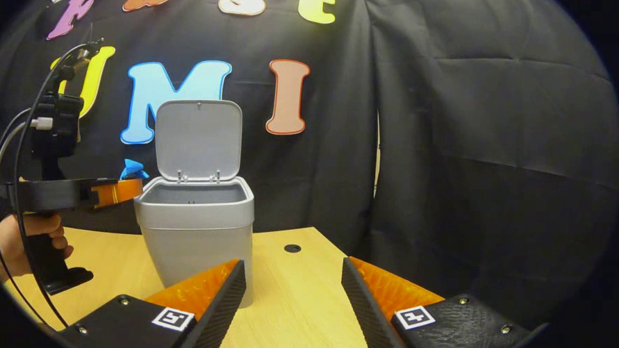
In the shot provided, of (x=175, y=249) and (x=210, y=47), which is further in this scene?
(x=210, y=47)

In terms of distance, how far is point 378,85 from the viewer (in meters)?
0.75

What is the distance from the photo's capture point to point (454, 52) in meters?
0.47

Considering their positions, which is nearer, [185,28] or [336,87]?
[185,28]

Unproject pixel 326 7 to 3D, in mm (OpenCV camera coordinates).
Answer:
(90, -800, 678)

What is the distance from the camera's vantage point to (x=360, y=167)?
83.3cm

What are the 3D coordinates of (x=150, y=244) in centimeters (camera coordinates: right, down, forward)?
(-25.4, 13.4, 27.1)

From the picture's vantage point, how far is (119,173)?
1.654ft

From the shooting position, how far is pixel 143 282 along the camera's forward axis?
13.19 inches

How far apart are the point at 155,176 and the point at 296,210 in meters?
0.54

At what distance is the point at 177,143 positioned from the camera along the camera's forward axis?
0.41 metres

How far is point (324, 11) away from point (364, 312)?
3.390 feet

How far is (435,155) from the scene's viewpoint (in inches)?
23.85

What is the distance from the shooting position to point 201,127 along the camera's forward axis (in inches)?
16.54

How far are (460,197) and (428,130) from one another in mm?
255

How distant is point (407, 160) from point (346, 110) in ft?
1.00

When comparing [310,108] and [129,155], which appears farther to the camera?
[310,108]

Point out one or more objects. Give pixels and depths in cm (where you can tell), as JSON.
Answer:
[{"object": "cable", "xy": [1, 151]}, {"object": "light wooden table", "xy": [299, 327], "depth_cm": 30.6}, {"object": "paper", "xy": [133, 170]}]
